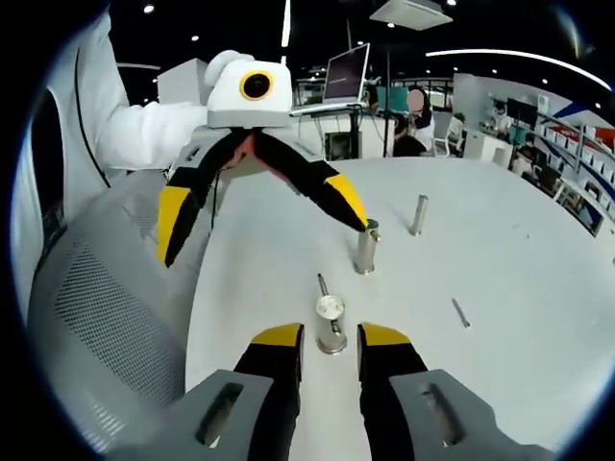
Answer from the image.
In camera coordinates, the pin @ column 332, row 323 has a depth of 125 mm.
The photo places the point at column 440, row 89 at a depth of 3476 mm.
Of the point at column 206, row 248 and the point at column 421, row 190, the one farther from the camera is the point at column 421, row 190.
From the lens, the point at column 183, row 217 is about 101 mm away.
From where the picture was taken, the point at column 455, row 184 is about 447 mm away.
In this image, the point at column 301, row 79 is behind the point at column 354, row 254 by roughly 3388 mm.
The distance of the pin @ column 332, row 323 from the point at column 421, row 190 is about 395 mm.
